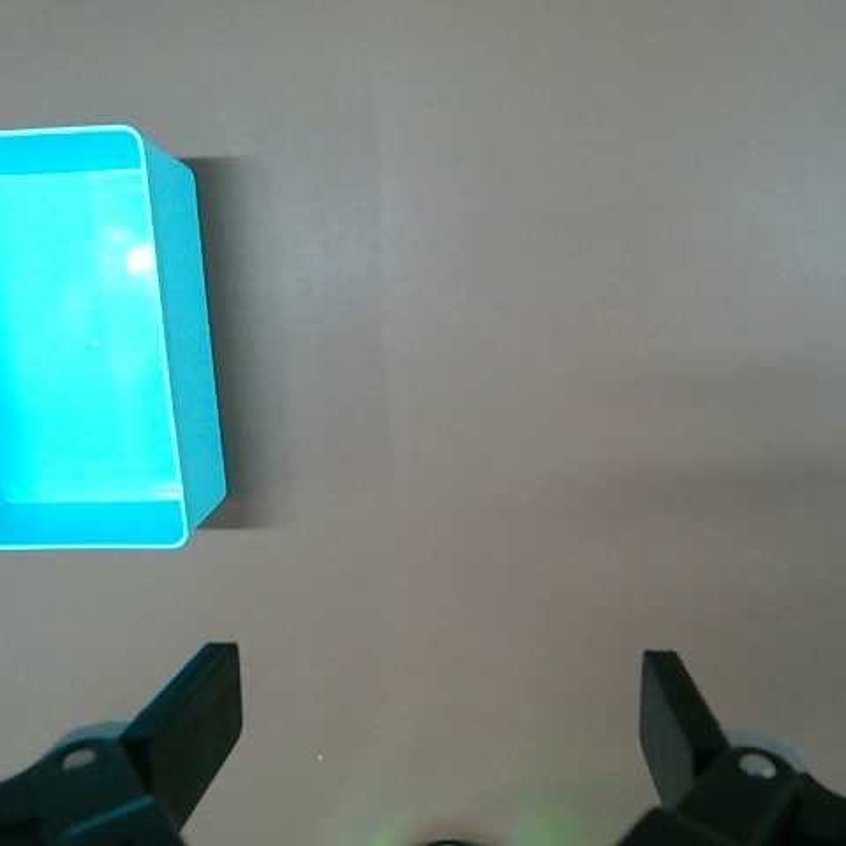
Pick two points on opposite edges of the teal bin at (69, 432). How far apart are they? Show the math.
Physical size ≈ 32.9 cm
Edge pixels: (64, 130), (71, 547)
Apparent size = √((71 - 64)² + (547 - 130)²) = 417 px
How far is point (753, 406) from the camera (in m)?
0.605
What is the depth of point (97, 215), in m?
0.598
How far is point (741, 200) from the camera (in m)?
0.572
